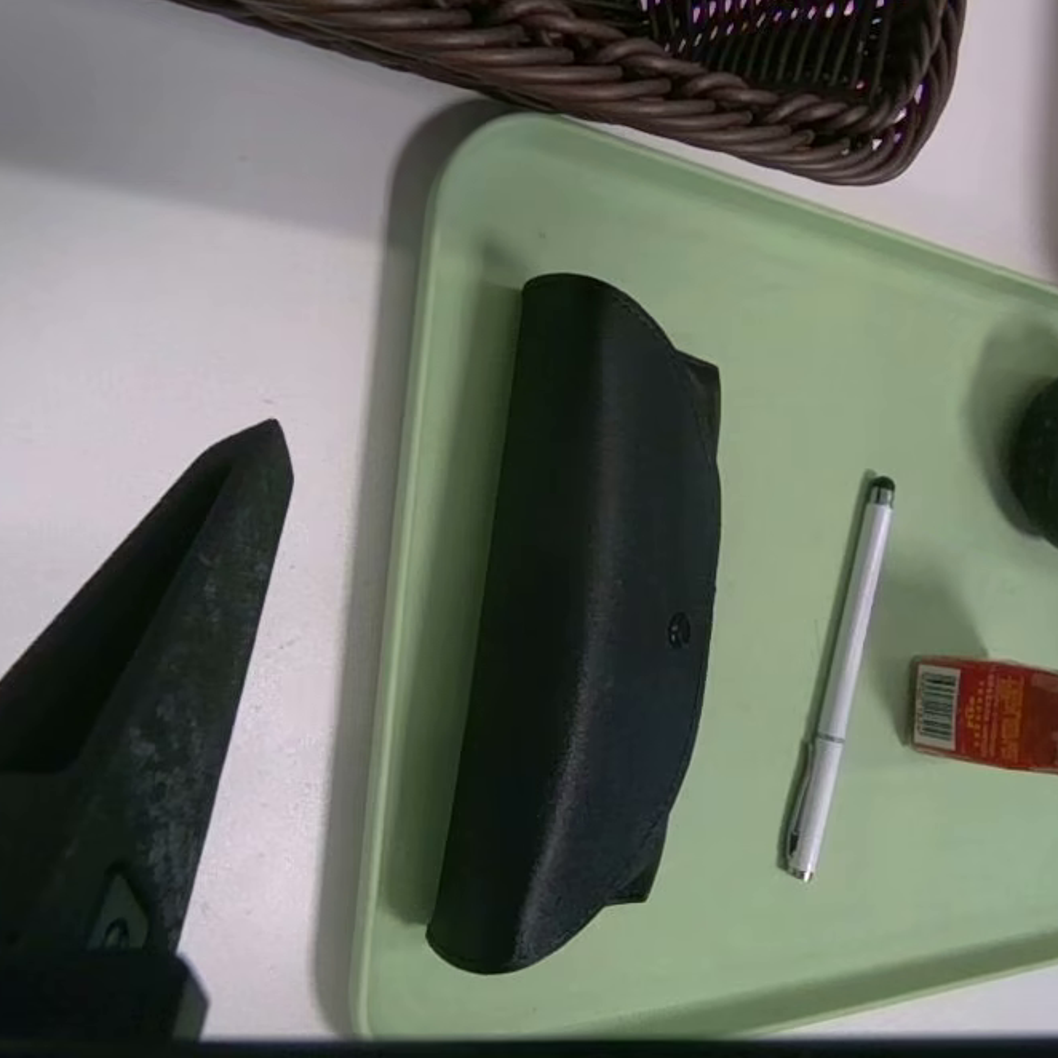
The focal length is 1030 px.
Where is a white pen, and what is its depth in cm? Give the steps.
Position in the image: (827, 743)
Opposite edges: (795, 876), (888, 478)
Apparent size = sqrt((888 - 795)**2 + (876 - 478)**2) = 409 px
True size ~ 13.8 cm
Distance = focal length * true size / apparent size = 1030 * 13.8 / 409 = 34.8 cm
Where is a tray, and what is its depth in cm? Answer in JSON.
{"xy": [884, 344], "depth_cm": 37.1}
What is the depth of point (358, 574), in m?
0.269
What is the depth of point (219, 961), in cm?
24.9
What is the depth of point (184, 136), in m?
0.247
